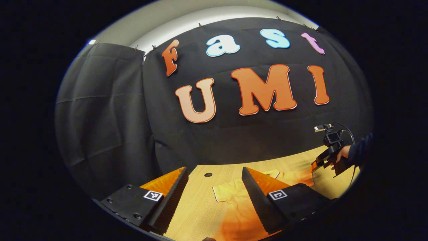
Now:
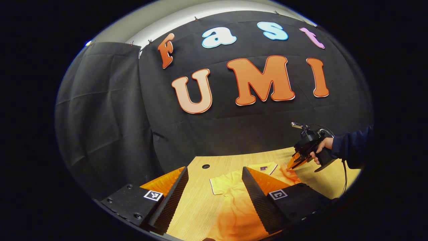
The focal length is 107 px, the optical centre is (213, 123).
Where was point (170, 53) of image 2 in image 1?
[174, 61]
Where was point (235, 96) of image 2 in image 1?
[239, 106]
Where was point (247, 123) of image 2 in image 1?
[250, 132]
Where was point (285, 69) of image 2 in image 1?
[287, 78]
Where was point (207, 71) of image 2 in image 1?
[211, 80]
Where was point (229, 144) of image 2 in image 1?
[231, 153]
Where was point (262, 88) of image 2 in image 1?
[265, 98]
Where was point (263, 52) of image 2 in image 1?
[266, 61]
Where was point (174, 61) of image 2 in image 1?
[178, 69]
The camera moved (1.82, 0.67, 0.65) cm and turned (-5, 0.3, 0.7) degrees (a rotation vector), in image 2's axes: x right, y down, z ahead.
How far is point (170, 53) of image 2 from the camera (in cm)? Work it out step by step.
Match in image 1: (174, 61)
Lens distortion: too large to triangulate
Depth: about 65.3 cm
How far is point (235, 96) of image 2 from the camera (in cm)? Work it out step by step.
Match in image 1: (239, 106)
Lens distortion: too large to triangulate
Depth: about 61.9 cm
